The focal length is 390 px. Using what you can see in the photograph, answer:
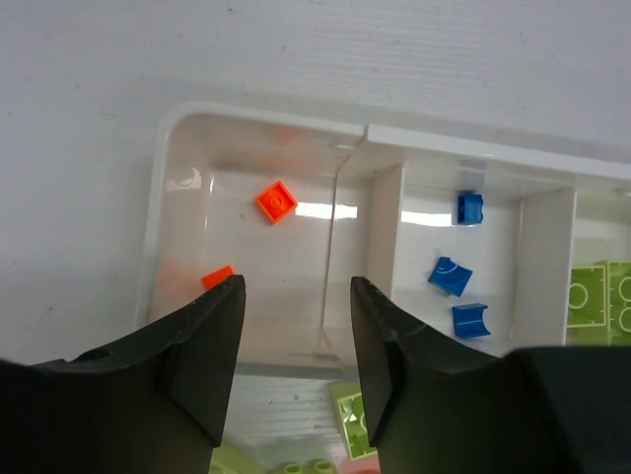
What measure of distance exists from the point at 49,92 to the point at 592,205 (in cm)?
28.6

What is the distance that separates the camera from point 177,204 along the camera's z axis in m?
0.155

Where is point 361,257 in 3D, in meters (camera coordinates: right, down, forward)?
(0.023, 0.008, 0.206)

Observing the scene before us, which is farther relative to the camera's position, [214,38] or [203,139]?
[214,38]

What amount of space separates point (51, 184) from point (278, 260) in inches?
4.66

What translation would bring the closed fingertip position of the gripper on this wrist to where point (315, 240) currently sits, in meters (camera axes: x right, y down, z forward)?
(0.005, -0.017, 0.055)

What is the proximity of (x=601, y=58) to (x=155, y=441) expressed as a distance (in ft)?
0.985

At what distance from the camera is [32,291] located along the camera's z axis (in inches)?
7.36

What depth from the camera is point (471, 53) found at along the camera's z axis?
8.71 inches

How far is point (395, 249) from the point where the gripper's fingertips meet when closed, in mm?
46

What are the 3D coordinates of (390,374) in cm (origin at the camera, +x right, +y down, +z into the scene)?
(1.5, 2.8, 8.1)

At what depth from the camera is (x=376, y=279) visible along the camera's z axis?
19.0 cm

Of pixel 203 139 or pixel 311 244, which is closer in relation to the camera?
pixel 203 139

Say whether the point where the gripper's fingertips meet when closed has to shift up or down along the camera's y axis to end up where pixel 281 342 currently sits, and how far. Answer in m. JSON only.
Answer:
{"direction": "down", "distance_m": 0.031}

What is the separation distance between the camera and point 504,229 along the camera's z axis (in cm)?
21.6

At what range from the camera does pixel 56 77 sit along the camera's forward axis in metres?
0.190

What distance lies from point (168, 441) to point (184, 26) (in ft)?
0.658

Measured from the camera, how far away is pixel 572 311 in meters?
0.199

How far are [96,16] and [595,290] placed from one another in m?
0.292

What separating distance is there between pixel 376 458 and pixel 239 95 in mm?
178

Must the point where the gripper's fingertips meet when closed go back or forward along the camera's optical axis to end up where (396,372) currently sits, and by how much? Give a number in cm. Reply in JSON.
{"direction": "back", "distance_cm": 7.4}

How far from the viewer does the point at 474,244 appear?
0.702 ft

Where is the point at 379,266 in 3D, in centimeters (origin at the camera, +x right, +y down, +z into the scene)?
(3.0, 1.1, 18.7)

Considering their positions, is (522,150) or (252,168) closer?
(522,150)

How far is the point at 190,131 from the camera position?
14.9 centimetres
